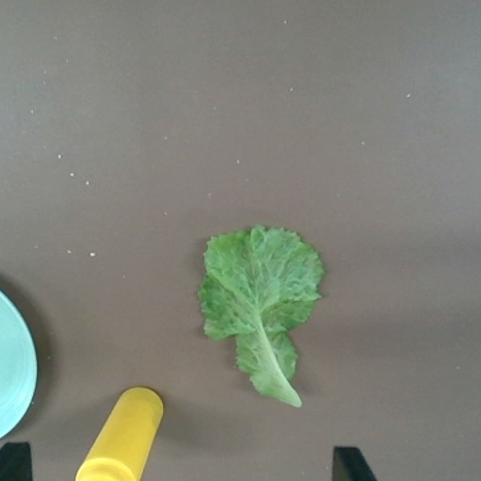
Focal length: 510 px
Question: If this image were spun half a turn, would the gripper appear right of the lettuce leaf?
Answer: yes

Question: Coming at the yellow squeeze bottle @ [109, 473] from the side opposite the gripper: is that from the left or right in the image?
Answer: left

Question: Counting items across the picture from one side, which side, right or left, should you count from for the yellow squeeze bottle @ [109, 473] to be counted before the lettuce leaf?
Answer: left

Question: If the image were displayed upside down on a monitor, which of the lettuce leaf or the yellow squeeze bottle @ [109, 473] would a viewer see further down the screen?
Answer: the lettuce leaf

